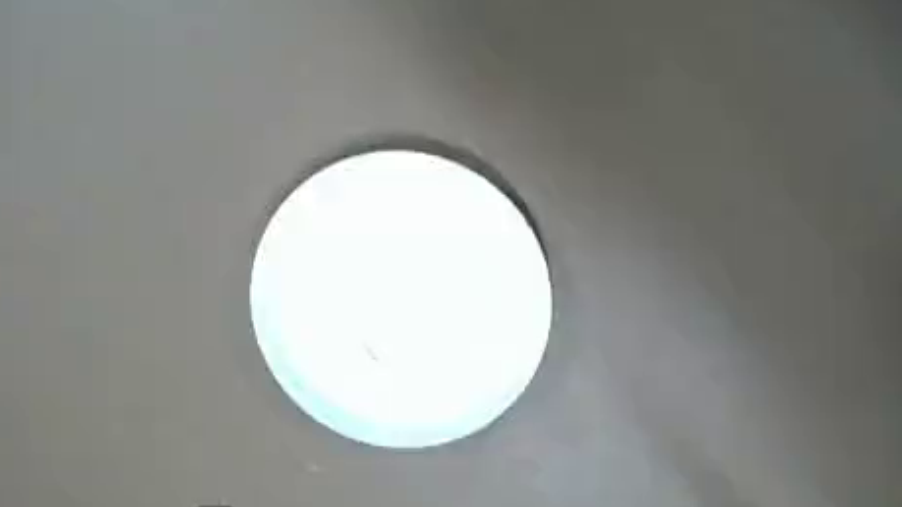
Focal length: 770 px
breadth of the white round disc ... 18 cm
